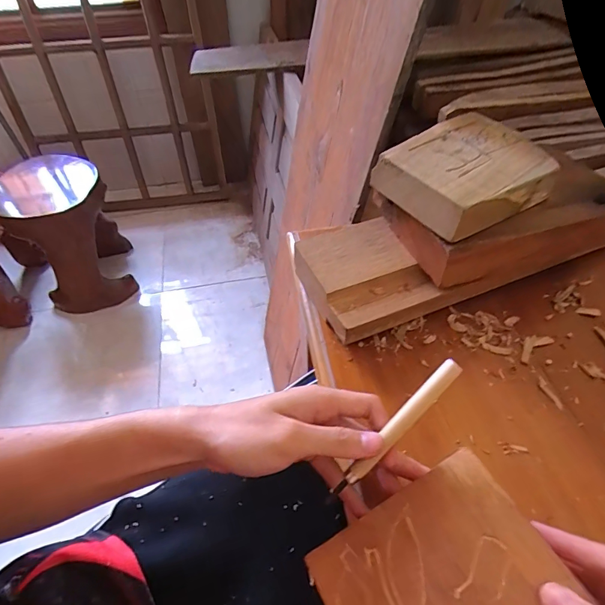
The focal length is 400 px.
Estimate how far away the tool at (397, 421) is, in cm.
26.5
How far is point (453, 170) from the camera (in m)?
0.374
